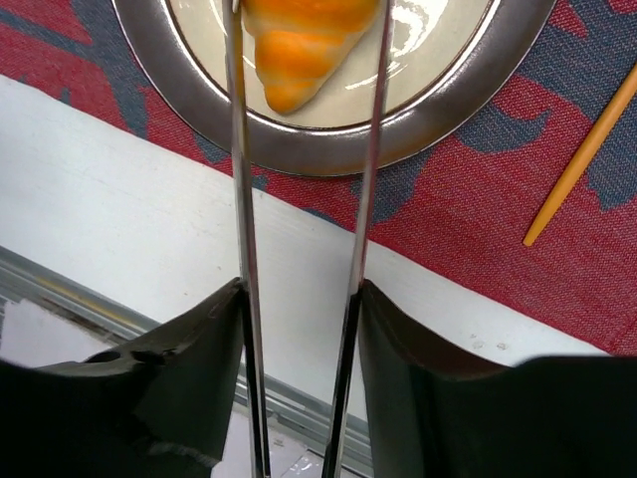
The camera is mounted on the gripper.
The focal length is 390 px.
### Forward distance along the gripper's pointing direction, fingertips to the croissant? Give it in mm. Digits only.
103

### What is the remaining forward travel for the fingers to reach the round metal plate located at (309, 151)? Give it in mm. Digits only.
95

